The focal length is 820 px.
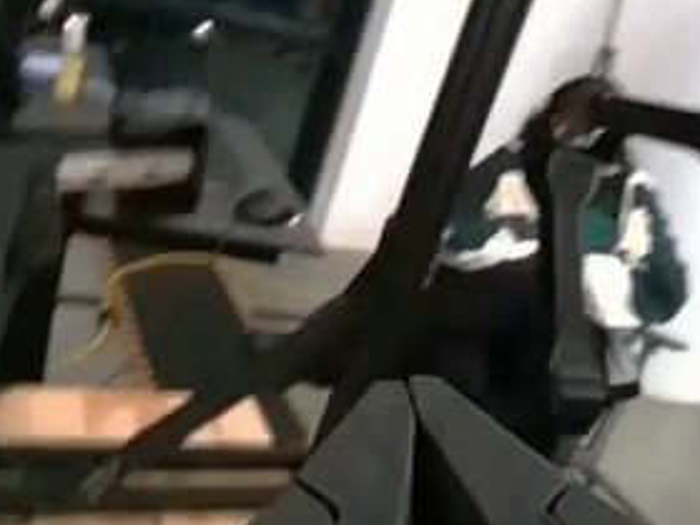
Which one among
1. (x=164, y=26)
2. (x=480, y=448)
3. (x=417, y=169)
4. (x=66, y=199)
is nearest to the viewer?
(x=480, y=448)

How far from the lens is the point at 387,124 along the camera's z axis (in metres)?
3.06

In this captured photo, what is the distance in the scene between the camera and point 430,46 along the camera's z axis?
296.4 centimetres

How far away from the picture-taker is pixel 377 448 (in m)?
0.08

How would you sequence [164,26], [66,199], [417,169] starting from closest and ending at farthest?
1. [66,199]
2. [417,169]
3. [164,26]

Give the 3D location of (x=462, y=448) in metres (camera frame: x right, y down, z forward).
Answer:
(0.011, 0.019, 0.081)

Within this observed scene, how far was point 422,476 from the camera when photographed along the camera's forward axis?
0.09 m

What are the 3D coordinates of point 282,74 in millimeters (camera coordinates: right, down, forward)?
(-271, -750, 3245)

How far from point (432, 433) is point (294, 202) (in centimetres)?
113.4

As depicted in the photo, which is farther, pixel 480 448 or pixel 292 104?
pixel 292 104

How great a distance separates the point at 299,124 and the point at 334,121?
0.678ft

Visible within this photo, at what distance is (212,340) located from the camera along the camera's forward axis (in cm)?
222.8

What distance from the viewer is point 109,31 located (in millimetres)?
3058

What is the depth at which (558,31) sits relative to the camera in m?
3.01

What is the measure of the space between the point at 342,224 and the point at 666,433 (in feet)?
4.55

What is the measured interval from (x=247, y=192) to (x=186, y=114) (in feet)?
2.98

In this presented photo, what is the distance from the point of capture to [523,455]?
0.08m

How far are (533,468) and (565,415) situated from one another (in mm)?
804

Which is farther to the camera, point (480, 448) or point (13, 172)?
point (13, 172)

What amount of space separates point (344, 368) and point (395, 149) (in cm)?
247.8

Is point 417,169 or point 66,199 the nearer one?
point 66,199

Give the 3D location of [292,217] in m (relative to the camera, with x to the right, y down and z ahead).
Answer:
(-0.085, -0.066, 1.193)

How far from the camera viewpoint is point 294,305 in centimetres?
272.4
